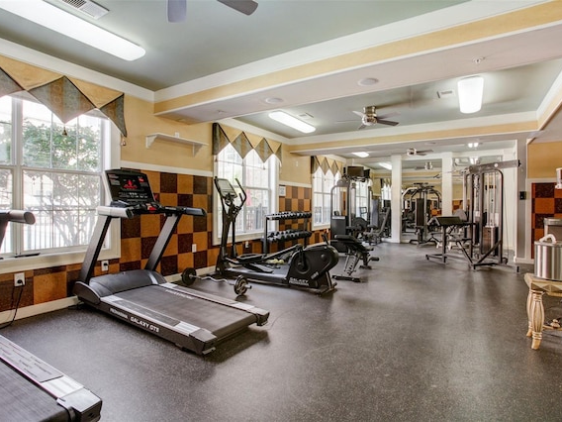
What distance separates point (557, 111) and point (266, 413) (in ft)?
17.2

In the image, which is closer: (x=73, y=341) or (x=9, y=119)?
(x=73, y=341)

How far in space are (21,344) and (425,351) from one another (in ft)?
11.1

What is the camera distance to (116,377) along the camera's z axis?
7.17ft

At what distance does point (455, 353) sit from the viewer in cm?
249

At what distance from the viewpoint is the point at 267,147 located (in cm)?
662

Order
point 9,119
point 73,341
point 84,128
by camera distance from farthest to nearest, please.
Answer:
1. point 84,128
2. point 9,119
3. point 73,341

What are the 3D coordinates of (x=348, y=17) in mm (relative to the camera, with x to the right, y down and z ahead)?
(589, -1672, 2699)

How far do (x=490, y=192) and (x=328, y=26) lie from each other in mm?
6132

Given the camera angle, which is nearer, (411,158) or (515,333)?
(515,333)

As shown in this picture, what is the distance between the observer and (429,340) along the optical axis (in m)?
2.74

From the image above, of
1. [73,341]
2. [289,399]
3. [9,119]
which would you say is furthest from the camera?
[9,119]

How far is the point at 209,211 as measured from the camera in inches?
211

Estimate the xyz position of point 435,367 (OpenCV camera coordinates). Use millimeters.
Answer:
(1142, 1147, 2280)

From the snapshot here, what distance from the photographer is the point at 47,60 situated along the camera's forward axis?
348cm

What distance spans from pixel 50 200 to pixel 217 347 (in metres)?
2.60

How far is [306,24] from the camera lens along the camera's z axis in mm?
2815

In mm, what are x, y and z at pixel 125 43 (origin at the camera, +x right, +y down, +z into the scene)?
(-1529, -1650, 3136)

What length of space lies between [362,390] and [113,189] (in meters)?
3.10

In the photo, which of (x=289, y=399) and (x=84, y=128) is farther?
(x=84, y=128)

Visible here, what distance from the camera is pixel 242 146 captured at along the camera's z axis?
594cm

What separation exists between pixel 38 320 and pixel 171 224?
1608 millimetres

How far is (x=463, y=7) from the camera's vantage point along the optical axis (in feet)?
8.09
